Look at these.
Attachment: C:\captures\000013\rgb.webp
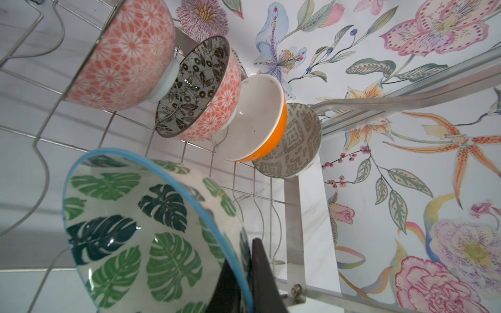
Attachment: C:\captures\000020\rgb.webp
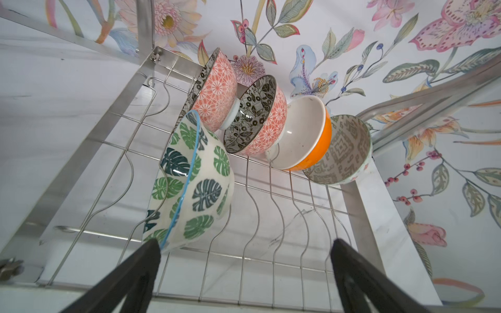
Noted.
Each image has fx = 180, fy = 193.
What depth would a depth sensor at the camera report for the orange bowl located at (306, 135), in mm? 242mm
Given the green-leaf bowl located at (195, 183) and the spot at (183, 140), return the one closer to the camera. the green-leaf bowl located at (195, 183)
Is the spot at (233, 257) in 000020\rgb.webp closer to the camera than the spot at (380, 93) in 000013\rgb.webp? yes
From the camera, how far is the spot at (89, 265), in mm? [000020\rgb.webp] 167mm
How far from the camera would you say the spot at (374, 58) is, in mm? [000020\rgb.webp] 387mm
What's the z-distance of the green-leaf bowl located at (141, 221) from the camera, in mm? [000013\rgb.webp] 125mm
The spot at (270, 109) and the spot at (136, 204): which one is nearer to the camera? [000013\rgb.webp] the spot at (136, 204)
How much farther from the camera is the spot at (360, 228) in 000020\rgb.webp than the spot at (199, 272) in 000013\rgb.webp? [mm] 144mm
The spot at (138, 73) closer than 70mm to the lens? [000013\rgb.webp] no
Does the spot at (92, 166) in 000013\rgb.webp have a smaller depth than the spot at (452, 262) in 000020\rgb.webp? yes
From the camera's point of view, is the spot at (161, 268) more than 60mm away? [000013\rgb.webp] yes
